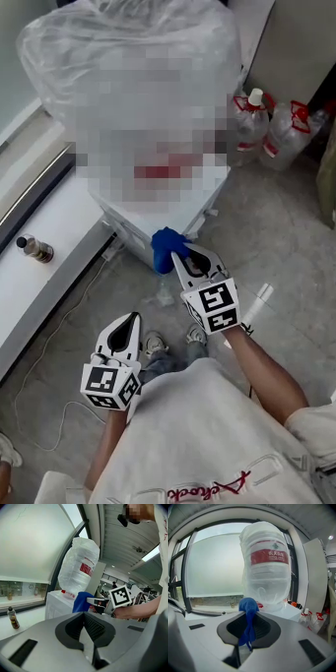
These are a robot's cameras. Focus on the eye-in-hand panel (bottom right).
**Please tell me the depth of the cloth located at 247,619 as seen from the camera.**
92 millimetres

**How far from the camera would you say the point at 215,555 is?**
672 millimetres

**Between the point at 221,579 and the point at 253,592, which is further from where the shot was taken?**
the point at 221,579

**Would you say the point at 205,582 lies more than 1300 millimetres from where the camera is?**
nope

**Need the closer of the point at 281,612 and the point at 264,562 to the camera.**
the point at 264,562

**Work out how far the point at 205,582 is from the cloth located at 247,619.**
1042 millimetres

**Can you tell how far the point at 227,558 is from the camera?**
730 millimetres

